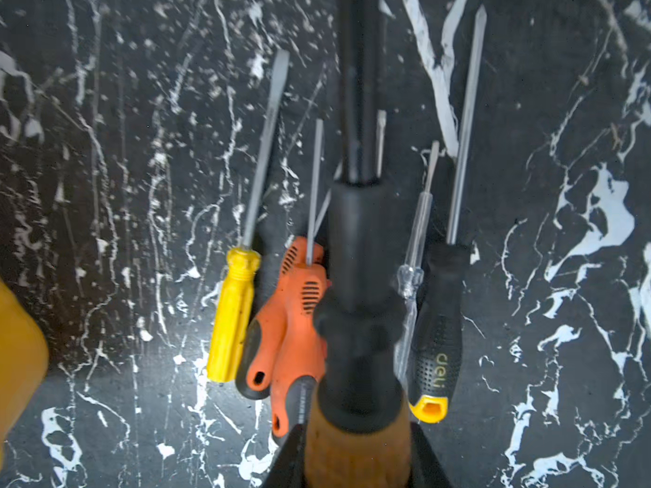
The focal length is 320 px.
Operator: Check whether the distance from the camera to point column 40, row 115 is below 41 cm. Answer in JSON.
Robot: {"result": true}
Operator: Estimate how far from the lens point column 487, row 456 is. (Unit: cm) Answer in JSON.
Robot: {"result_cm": 17.6}
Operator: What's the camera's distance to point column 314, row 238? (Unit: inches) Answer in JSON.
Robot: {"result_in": 6.5}
